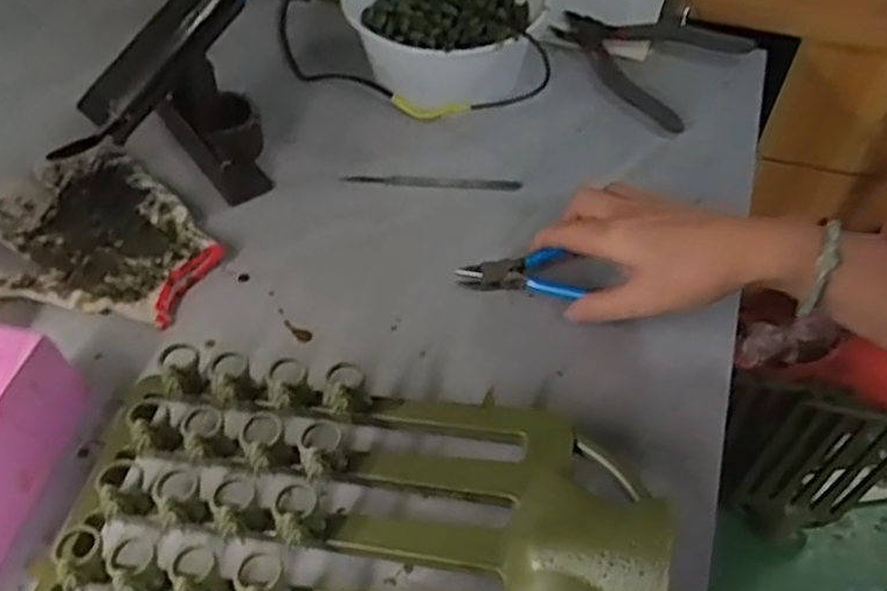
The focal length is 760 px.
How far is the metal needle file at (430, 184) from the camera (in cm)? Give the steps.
Endpoints: (340, 179), (522, 186)
Real span ≈ 14.6 cm
Span in the image = sqrt((522 - 340)^2 + (186 - 179)^2) = 182 px
Depth = focal length * real span / span in the image = 760 * 14.6 / 182 = 61.0 cm
